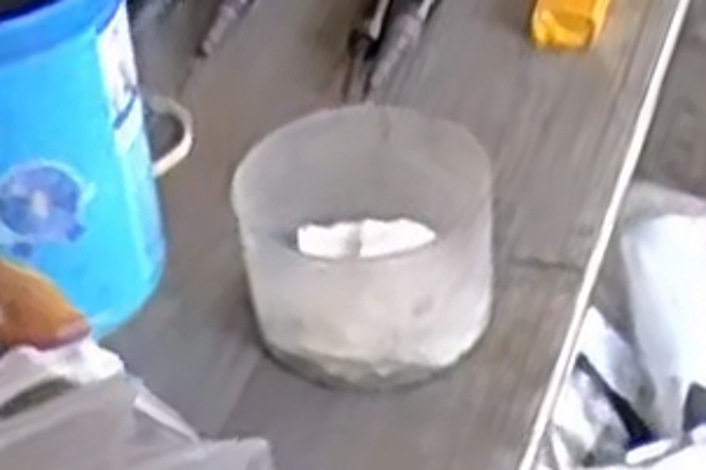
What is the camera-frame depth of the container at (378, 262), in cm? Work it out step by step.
Opposite edges: (367, 101), (367, 387)
Actual size parallel to the image plane ≈ 13.0 cm
Size in pixels = 387 - 101 = 286 px
Focal length ≈ 1730 px
Distance from the camera = focal length × actual size / size in pixels = 1730 × 13.0 / 286 = 78.6 cm
